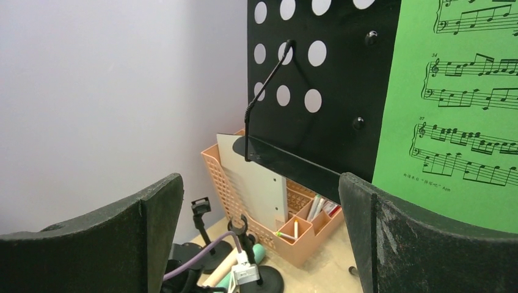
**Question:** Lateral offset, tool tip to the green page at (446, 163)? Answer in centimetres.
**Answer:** The arm's lateral step to align the jaws with the green page at (446, 163) is 11.5 cm right.

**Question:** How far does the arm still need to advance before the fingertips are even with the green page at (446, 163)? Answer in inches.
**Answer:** Moving straight along its axis, the tool tip reaches the level of the green page at (446, 163) after 0.6 in.

